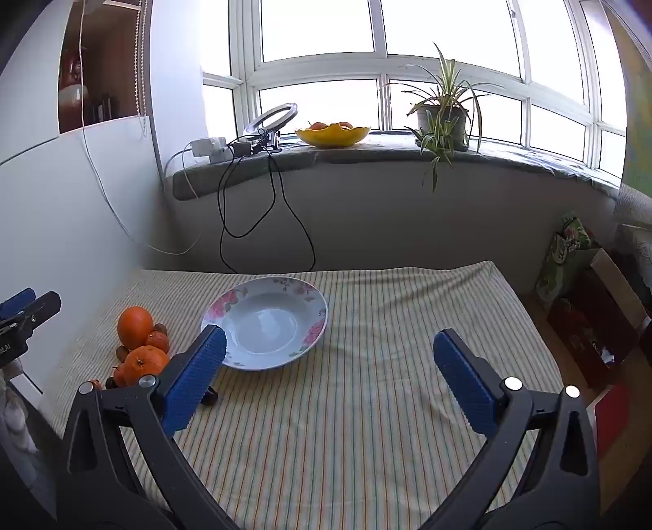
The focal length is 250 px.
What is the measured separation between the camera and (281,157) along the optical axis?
54.1 centimetres

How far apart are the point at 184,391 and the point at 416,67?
4.711 feet

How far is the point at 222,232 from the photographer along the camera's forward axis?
0.65 meters

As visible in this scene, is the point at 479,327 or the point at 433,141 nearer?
the point at 479,327

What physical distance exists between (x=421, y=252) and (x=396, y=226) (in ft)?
0.34

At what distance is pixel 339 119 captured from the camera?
1174 mm

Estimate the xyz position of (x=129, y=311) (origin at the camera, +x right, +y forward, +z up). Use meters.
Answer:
(-0.315, 0.298, -0.085)

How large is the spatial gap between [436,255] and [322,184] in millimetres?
352

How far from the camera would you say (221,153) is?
587 millimetres

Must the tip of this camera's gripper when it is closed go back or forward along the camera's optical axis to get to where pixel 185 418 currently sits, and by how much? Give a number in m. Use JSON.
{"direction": "back", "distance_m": 0.066}

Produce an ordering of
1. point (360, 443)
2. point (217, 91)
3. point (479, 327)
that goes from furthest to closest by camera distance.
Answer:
point (217, 91)
point (479, 327)
point (360, 443)

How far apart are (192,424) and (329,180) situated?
0.53 m

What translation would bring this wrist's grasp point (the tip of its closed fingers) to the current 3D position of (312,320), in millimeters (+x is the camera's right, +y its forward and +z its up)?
(-21, 194, -45)

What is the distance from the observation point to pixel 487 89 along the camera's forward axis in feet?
3.10

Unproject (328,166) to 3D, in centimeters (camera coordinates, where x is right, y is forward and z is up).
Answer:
(0.0, 54.3, 20.6)

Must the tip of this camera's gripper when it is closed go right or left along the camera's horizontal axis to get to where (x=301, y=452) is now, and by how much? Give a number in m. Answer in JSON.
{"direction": "left", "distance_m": 0.027}

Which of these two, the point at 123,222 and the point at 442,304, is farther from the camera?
the point at 123,222

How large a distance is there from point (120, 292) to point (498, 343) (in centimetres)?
72.4

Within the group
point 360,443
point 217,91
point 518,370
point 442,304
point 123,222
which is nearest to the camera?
point 360,443

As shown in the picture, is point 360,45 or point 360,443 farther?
point 360,45

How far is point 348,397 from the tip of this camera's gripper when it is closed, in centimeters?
16.0

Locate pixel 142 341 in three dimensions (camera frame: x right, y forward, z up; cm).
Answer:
(-28.4, 29.0, -12.7)

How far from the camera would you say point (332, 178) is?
1.827ft

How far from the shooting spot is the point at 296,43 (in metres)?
0.94

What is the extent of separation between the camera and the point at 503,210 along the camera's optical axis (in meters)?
0.54

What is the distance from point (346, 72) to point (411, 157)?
0.86 meters

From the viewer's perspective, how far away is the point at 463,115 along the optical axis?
0.43m
